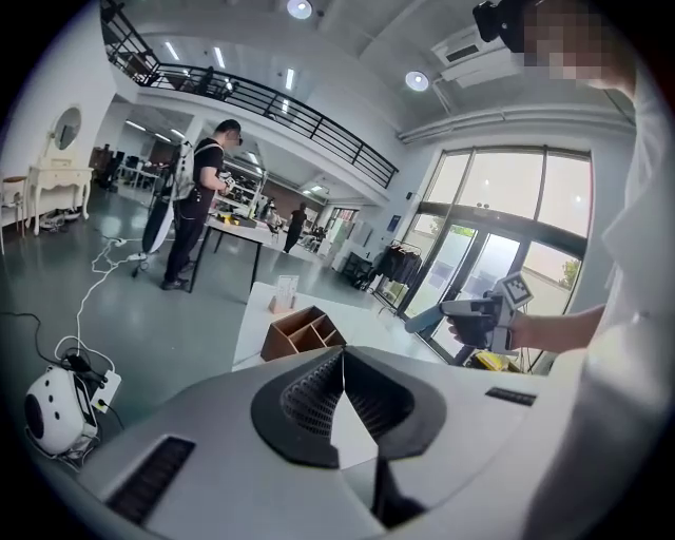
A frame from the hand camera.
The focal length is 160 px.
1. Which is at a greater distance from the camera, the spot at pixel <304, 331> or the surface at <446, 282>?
surface at <446, 282>
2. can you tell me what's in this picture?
it's a fisheye view of a big indoor workspace with a gripper in the foreground, a brown divided organizer on a white table, a person holding a handheld device on the right, and other people working further back.
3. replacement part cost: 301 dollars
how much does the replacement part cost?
the replacement part costs 301 dollars.
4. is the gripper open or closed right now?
looks nearly closed, with a narrow gap
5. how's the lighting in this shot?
bright, with daylight and ceiling lights
